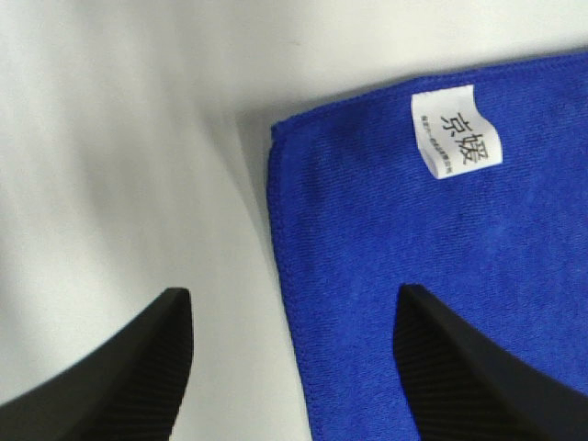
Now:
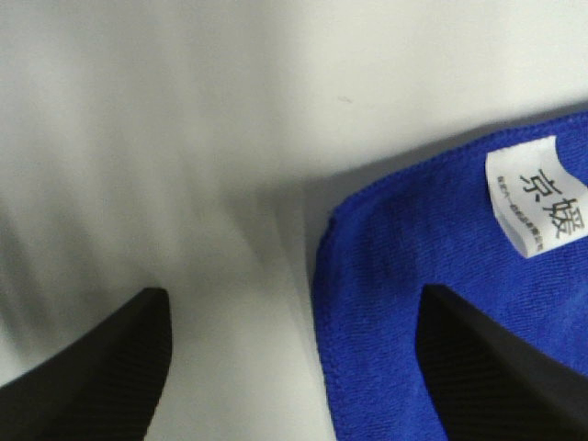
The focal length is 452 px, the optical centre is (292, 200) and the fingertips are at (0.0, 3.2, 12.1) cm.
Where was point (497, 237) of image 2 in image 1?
[424, 170]
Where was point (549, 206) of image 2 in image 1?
[460, 139]
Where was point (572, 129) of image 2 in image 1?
[487, 80]
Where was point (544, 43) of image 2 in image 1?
[464, 7]
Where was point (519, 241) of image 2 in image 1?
[433, 165]
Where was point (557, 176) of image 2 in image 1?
[472, 119]
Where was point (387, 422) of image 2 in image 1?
[331, 319]
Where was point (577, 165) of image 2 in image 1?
[493, 113]
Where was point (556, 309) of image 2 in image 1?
[477, 237]
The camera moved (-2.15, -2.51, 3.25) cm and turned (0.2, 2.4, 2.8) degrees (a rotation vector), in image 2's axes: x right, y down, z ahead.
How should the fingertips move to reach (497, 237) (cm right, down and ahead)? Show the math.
In image 1: (424, 170)
Lens distortion: small
With the camera's turn undone = (424, 170) rotated by (-0.2, -2.4, -2.8) degrees = (402, 166)
Shift in x = 402 - 497 = -95 px
Pixels from centre = 402 - 292 = 110 px
Depth = (focal length · move right - pixels from centre · move ahead) / shift = (452 · (-2.15) - 110 · 3.25) / (-95) = (-971.8 - 357.5) / (-95) = -1329.3 / (-95) = 14.0 cm
Right of the camera = (x - centre x) · depth / focal length = (497 - 292) · 14.0 / 452 = 6.3 cm
Down from the camera = (y - centre y) · depth / focal length = (237 - 200) · 14.0 / 452 = 1.1 cm
Offset = (right, down, depth) - fingertips = (6.3, 1.1, 14.0) - (0.0, 3.2, 12.1) = (6.3, -2.1, 1.9) cm
Between the fingers? no
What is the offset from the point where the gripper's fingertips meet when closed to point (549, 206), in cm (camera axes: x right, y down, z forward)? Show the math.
In image 1: (460, 139)
Lens distortion: small
With the camera's turn undone = (460, 139) rotated by (-0.2, -2.4, -2.8) degrees = (436, 134)
Shift in x = 436 - 549 = -113 px
Pixels from centre = 436 - 292 = 144 px
Depth = (focal length · move right - pixels from centre · move ahead) / shift = (452 · (-2.15) - 144 · 3.25) / (-113) = (-971.8 - 468) / (-113) = -1439.8 / (-113) = 12.7 cm
Right of the camera = (x - centre x) · depth / focal length = (549 - 292) · 12.7 / 452 = 7.2 cm
Down from the camera = (y - centre y) · depth / focal length = (206 - 200) · 12.7 / 452 = 0.2 cm
Offset = (right, down, depth) - fingertips = (7.2, 0.2, 12.7) - (0.0, 3.2, 12.1) = (7.2, -3.0, 0.6) cm
Between the fingers? no
